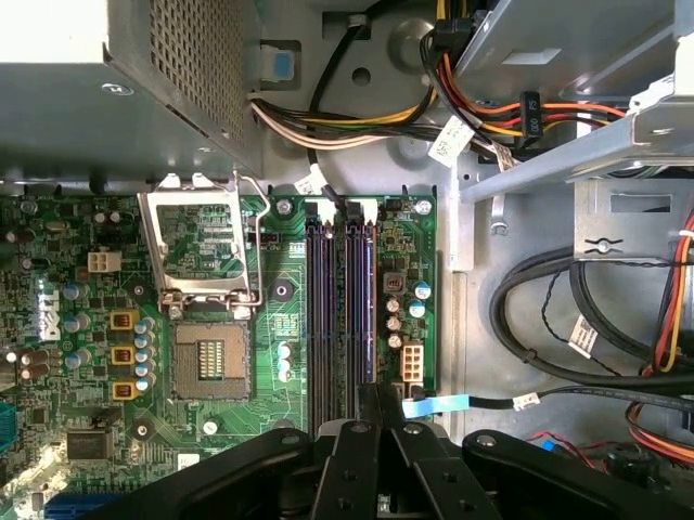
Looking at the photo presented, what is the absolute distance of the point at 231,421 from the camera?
8.96 inches

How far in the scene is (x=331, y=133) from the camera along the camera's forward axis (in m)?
0.218

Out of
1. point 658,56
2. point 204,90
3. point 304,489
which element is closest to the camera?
point 304,489

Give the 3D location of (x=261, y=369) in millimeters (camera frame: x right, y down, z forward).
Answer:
(-46, 56, 226)

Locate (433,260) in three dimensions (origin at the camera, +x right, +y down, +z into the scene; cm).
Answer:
(4.5, -0.2, 22.5)

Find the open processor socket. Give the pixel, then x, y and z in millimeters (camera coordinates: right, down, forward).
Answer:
(207, 282), at (-70, 9, 215)

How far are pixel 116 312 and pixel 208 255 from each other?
0.178ft

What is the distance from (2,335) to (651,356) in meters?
0.323

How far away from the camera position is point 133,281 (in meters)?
0.223

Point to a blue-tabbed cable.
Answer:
(428, 406)

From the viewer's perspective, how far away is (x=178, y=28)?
0.113 meters

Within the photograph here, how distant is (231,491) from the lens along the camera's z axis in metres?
0.090

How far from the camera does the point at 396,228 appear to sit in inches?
8.79

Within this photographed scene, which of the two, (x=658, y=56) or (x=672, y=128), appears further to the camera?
(x=658, y=56)

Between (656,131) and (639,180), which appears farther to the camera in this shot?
(639,180)

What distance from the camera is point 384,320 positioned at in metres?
0.217

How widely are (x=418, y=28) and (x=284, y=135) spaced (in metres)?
0.095

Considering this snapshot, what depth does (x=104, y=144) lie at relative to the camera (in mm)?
144

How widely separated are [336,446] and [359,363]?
0.117 metres
